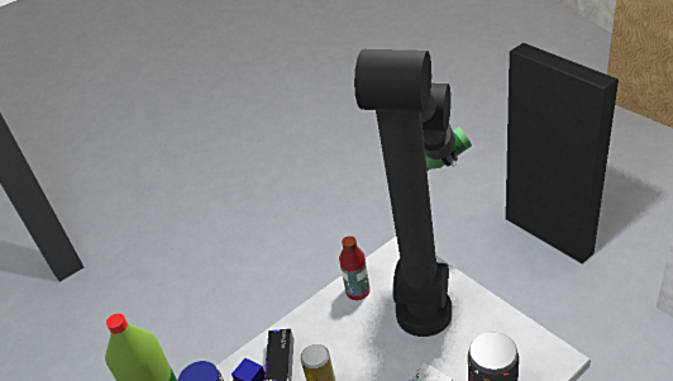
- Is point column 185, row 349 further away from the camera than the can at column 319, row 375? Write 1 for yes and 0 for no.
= 1
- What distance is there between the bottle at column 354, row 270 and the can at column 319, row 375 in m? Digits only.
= 0.27
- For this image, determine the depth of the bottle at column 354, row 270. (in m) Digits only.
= 1.46
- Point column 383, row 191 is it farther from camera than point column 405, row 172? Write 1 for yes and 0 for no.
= 1
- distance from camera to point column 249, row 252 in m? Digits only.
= 2.82
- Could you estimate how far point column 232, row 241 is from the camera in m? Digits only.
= 2.88
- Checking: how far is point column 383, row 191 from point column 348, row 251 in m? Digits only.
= 1.55
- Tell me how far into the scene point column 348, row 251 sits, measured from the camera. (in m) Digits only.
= 1.45
